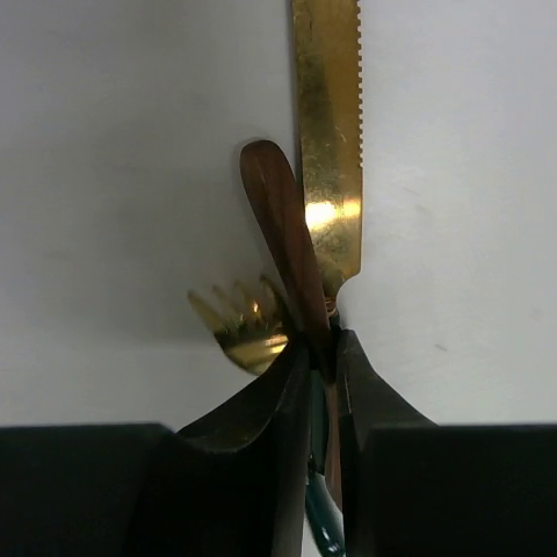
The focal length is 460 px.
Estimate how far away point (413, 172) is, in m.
0.127
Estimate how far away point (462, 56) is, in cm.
11.2
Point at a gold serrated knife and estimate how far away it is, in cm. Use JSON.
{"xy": [325, 23], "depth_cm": 10.1}
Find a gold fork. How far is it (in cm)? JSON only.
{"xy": [251, 333], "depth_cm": 14.3}
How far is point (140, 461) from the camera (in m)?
0.034
